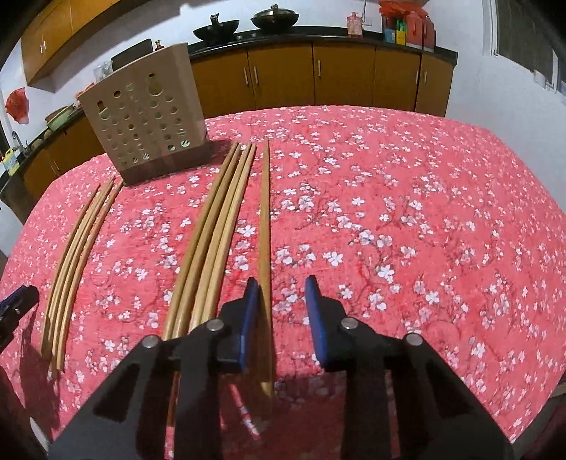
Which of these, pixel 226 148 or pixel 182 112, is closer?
pixel 182 112

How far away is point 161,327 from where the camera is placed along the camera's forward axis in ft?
0.381

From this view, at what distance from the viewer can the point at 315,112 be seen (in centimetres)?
30.6

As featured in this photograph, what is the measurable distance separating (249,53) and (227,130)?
1.066 meters

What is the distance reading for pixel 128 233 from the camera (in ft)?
0.561

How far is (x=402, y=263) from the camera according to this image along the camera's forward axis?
13.2cm

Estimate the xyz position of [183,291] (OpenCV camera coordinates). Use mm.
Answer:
(-64, 39, 128)

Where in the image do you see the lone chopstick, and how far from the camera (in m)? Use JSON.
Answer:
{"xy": [264, 226], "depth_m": 0.162}

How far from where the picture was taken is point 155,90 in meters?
0.152

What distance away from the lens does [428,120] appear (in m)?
0.302

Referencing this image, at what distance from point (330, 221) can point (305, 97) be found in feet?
4.299

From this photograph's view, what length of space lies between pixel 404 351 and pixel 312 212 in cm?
12.4

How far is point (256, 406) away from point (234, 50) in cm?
138.4

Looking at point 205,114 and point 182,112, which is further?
point 205,114

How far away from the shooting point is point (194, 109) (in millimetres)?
192

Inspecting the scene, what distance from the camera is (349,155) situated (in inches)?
8.75

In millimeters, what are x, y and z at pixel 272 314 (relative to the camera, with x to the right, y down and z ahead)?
(-6, 48, 120)

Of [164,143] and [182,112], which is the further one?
[164,143]
